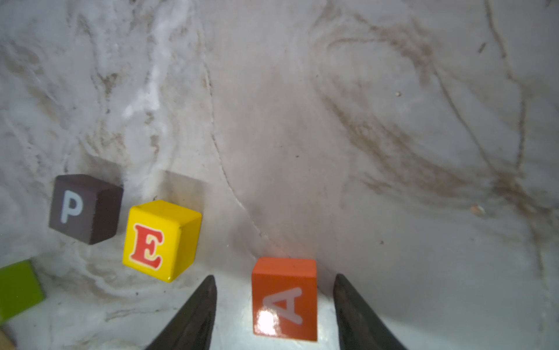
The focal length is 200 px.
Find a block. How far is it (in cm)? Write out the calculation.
Location: (284, 278)
Opposite edges: (252, 299), (316, 299)
Size in pixels = 316 − 252 = 64 px
Physical size ≈ 2.9 cm
Depth = focal length × physical size ÷ size in pixels = 200 × 2.9 ÷ 64 = 9.1 cm
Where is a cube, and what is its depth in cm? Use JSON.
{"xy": [86, 198], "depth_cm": 10.4}
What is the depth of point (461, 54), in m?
0.08
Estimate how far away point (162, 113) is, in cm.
11.0
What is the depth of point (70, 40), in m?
0.12
